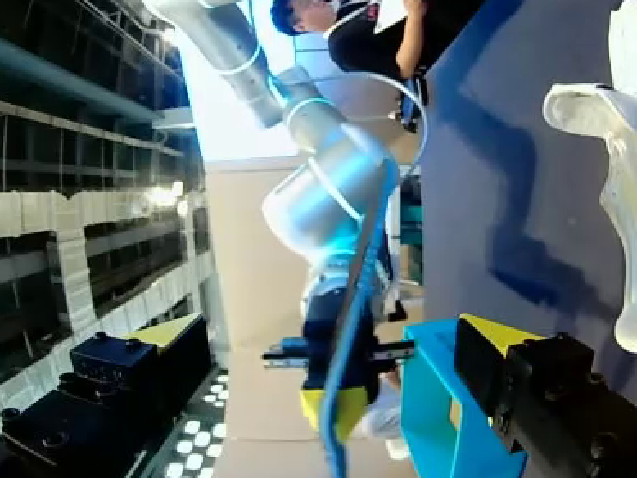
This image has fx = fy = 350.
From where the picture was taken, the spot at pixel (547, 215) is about 41.1 centimeters away.
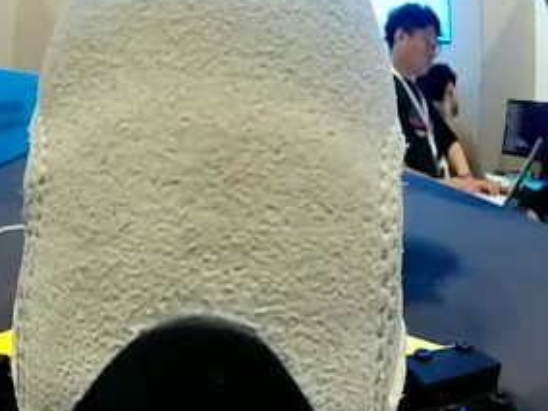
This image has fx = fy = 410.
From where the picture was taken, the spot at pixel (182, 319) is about 5.2 centimeters away.
